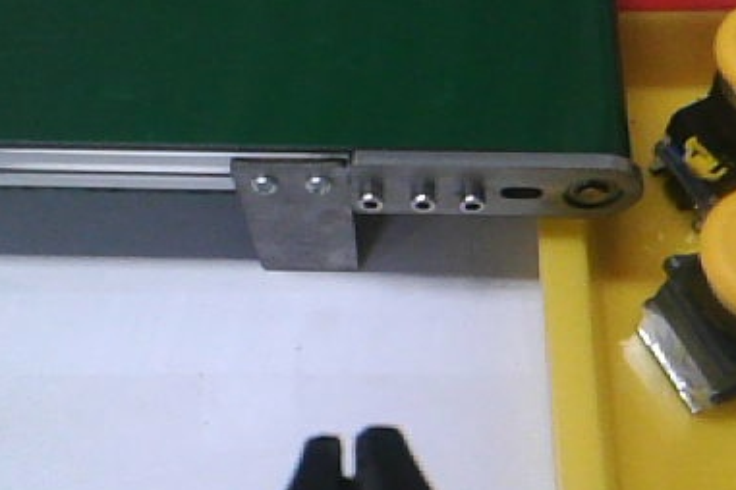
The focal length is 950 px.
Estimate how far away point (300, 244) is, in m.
0.309
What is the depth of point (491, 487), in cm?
29.1
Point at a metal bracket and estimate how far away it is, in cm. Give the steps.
Position in the image: (298, 203)
Endpoints: (246, 214), (352, 214)
Size in pixels = 352 − 246 = 106 px
True size ≈ 3.3 cm
Depth = focal length × true size / size in pixels = 950 × 3.3 / 106 = 29.6 cm
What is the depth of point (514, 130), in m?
0.266
